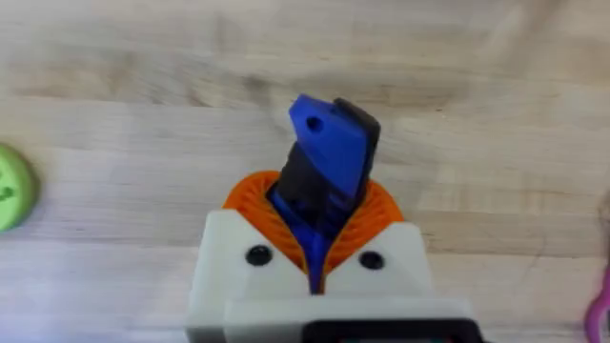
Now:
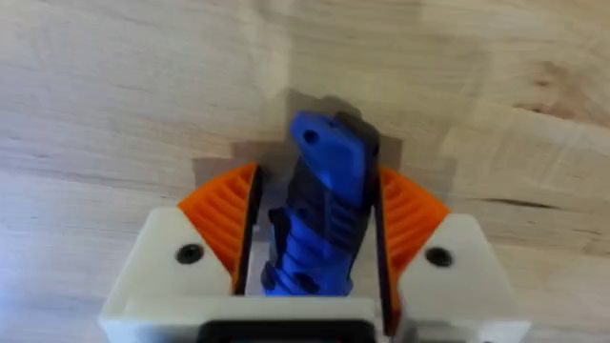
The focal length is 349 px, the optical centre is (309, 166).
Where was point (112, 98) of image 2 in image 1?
[113, 200]
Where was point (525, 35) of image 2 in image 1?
hidden
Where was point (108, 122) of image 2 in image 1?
[110, 213]
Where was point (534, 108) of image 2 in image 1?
hidden
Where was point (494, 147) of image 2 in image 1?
hidden
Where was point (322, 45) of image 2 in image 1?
[217, 157]
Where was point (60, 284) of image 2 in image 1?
[75, 331]
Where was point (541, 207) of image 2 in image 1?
hidden
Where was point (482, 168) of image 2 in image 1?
hidden
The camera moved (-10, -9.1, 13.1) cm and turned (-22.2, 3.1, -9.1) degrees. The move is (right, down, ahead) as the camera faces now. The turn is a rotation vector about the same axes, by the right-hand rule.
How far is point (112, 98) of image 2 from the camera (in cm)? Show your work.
Match in image 1: (113, 200)
Lens distortion: small
Without the rotation = (113, 200) rotated by (22.2, -3.1, 9.1) degrees = (83, 24)
Parallax in y = 24 − 98 = -74 px
Pixels from centre = 24 − 166 = -142 px
Depth = (focal length × move down − pixels from centre × move ahead) / parallax = (349 × (-9.1) − (-142) × 13.1) / (-74) = (-3175.9 − (-1860.2)) / (-74) = -1315.7 / (-74) = 17.8 cm
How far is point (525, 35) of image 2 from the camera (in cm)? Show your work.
Match in image 1: hidden, so can't triangulate
Depth by eye ≈ 17.7 cm
